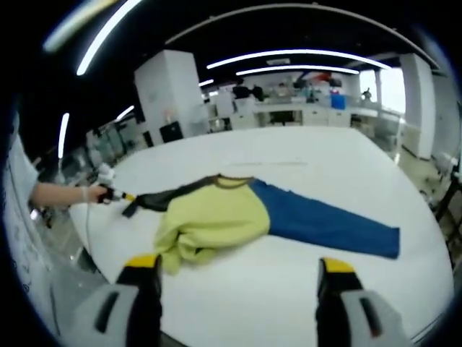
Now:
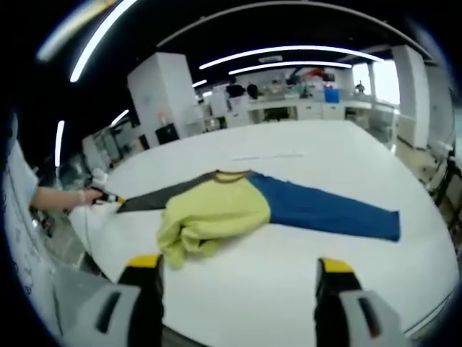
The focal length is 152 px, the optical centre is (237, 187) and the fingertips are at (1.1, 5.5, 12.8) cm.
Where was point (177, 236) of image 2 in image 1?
[174, 242]
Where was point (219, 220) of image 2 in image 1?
[217, 228]
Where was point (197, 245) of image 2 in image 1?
[193, 253]
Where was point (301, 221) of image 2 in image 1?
[300, 234]
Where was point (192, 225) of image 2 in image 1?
[189, 232]
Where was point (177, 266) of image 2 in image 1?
[172, 271]
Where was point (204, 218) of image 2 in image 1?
[202, 226]
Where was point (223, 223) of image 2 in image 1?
[221, 231]
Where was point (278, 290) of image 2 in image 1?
[273, 302]
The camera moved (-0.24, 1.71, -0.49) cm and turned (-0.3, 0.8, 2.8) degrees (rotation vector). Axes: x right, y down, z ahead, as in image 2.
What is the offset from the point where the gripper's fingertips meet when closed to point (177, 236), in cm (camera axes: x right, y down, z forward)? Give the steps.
In image 1: (174, 242)
Lens distortion: too large to triangulate
Depth: about 27.7 cm
Right of the camera: about -12.1 cm
Down from the camera: about 9.7 cm
Offset = (right, down, depth) - fingertips = (-12.1, 9.7, 27.7) - (1.1, 5.5, 12.8) = (-13.2, 4.2, 14.9) cm
Is that point where the fingertips would close? no
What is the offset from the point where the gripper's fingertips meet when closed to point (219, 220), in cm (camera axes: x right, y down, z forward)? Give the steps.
In image 1: (217, 228)
Lens distortion: small
Without the rotation = (217, 228) rotated by (0.3, -0.8, -2.8) degrees = (217, 228)
Shift in y = 228 - 220 = 8 px, too small to triangulate
Depth: about 29.9 cm
Right of the camera: about -3.7 cm
Down from the camera: about 6.5 cm
Offset = (right, down, depth) - fingertips = (-3.7, 6.5, 29.9) - (1.1, 5.5, 12.8) = (-4.8, 1.0, 17.1) cm
Is that point where the fingertips would close? no
